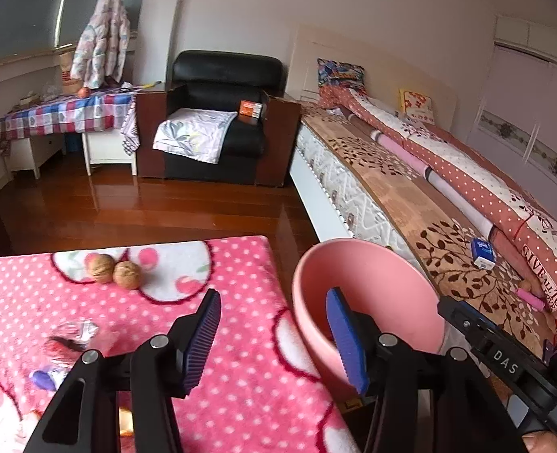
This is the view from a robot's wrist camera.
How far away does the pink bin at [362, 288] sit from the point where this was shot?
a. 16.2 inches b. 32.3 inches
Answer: a.
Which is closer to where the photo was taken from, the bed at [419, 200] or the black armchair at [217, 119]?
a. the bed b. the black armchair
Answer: a.
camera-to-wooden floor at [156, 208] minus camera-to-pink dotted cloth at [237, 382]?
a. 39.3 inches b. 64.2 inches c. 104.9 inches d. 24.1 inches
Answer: a.
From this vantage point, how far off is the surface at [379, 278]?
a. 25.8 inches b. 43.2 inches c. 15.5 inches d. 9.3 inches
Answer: c.
